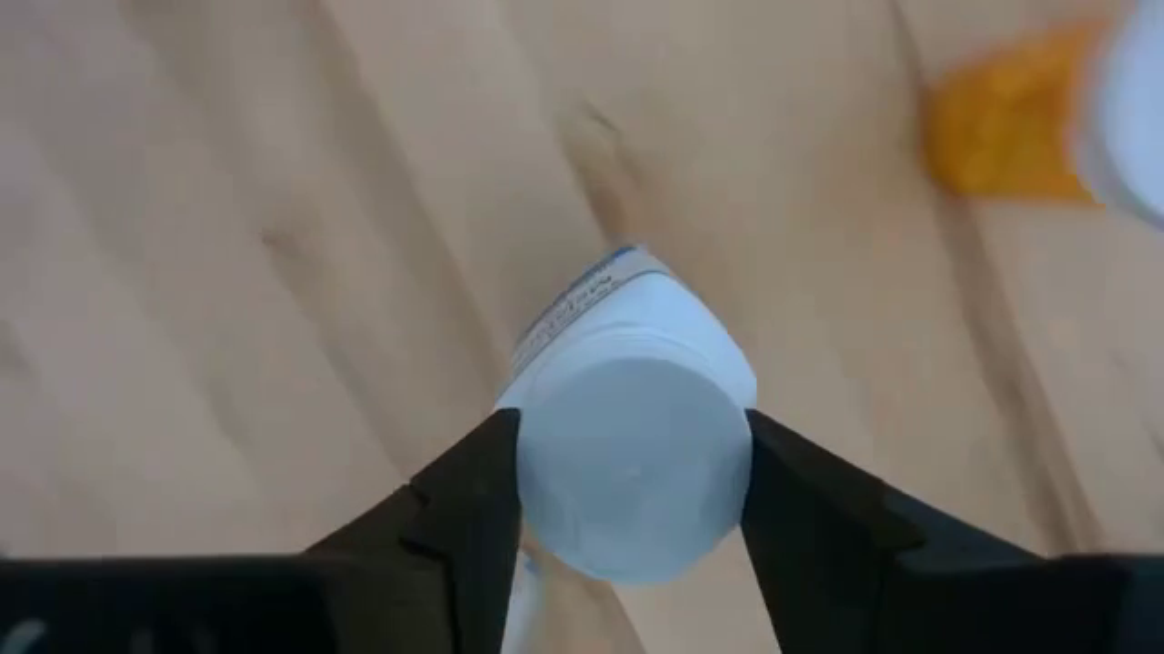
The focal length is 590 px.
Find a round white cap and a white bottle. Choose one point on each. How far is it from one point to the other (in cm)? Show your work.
Round white cap: at (637, 435), depth: about 9.0 cm
White bottle: at (632, 387), depth: about 8.9 cm
Difference in the image plane: about 0.7 cm
Depth difference = 9.0 - 8.9 = 0.1 cm
Distance = sqrt(difference in the image plane^2 + depth difference^2) = sqrt(0.7^2 + 0.1^2) = 0.7 cm
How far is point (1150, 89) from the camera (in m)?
0.092
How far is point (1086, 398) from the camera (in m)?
0.170
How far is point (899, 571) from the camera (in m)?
0.059
